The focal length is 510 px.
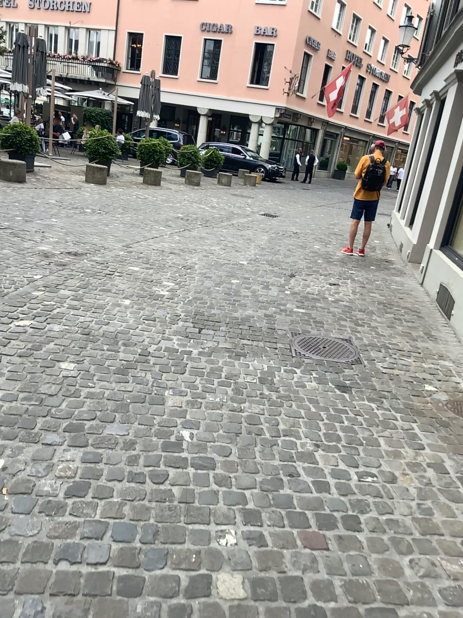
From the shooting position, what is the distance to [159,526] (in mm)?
1837

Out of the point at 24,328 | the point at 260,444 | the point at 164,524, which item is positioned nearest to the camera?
the point at 164,524

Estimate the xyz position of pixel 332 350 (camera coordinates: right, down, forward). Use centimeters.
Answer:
(76, 36, 384)

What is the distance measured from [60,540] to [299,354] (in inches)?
88.4

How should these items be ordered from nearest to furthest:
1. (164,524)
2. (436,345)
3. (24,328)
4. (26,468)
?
(164,524) < (26,468) < (24,328) < (436,345)

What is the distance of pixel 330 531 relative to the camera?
193 cm

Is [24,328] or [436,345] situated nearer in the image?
[24,328]

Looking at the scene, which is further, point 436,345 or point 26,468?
point 436,345

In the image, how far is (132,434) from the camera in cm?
239

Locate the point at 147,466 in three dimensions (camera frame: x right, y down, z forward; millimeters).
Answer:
(-354, 692, 2172)

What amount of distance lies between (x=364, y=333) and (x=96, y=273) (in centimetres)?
255

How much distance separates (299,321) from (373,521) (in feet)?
8.10

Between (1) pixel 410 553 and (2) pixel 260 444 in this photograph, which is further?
(2) pixel 260 444

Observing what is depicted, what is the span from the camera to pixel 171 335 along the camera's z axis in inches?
145

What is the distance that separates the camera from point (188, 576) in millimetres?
1638

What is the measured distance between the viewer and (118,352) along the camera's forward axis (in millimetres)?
3275

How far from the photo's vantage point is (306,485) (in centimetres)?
219

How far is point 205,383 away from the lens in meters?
3.01

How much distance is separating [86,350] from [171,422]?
0.98 m

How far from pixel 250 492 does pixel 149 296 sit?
2.62m

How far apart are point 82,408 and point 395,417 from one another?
5.62 feet

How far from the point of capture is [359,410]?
9.63 feet

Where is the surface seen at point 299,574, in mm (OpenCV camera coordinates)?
(227, 902, 1702)
